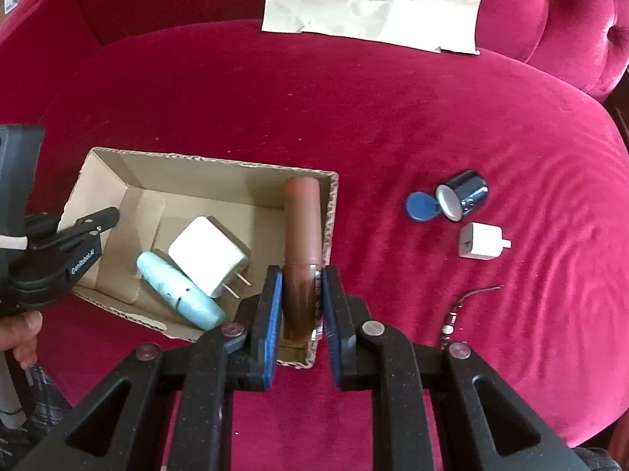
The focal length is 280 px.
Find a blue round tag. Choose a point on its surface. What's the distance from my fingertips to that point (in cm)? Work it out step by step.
Where the fingertips would meet: pixel (305, 278), depth: about 12.9 cm
Blue round tag: pixel (419, 206), depth: about 23.3 cm
Forward = object depth - fingertip depth = 23.3 - 12.9 = 10.4 cm
Right of the fingertips: about 9.9 cm
Down from the fingertips: about -3.1 cm
Straight-line distance = sqrt(forward^2 + right^2 + down^2) = sqrt(10.4^2 + 9.9^2 + (-3.1)^2) = 14.7 cm
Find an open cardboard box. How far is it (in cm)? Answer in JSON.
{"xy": [215, 162], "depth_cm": 18.4}
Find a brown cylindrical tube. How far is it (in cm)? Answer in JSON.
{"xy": [303, 246], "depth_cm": 11.3}
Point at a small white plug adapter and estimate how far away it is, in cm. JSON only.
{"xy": [481, 243], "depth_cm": 19.7}
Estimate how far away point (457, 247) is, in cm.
22.2
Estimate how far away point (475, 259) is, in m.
0.217
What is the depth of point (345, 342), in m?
0.071
